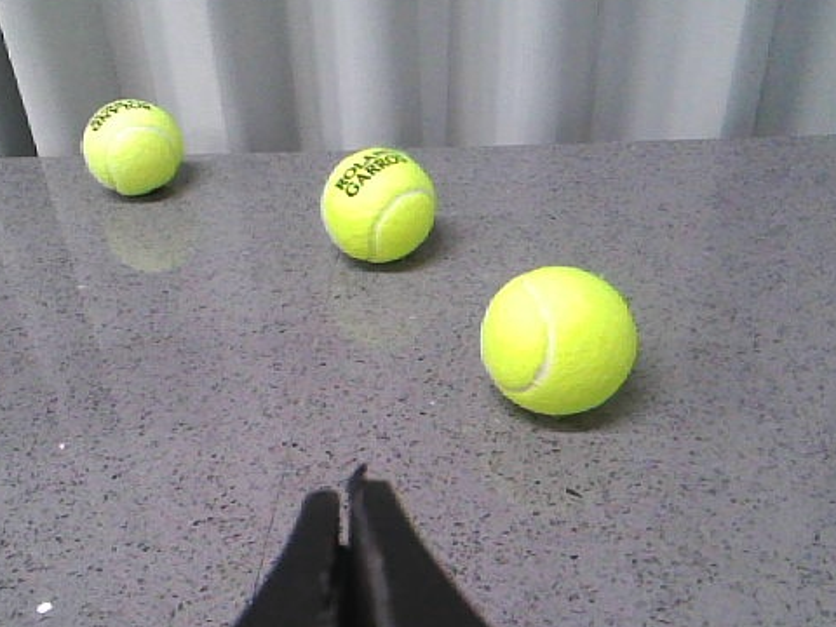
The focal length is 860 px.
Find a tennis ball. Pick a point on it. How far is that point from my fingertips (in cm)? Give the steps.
Where the fingertips would meet: at (356, 551), depth ≈ 11.7 cm
Tennis ball: at (558, 337), depth ≈ 35.8 cm
Ahead = object depth - fingertip depth = 35.8 - 11.7 = 24.1 cm
Right of the fingertips ≈ 9.0 cm
Down from the fingertips ≈ -2.3 cm
Straight-line distance = sqrt(ahead^2 + right^2 + down^2) = sqrt(24.1^2 + 9.0^2 + (-2.3)^2) = 25.8 cm
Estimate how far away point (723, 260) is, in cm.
49.0
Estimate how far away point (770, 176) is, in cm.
57.1
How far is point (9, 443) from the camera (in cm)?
40.8
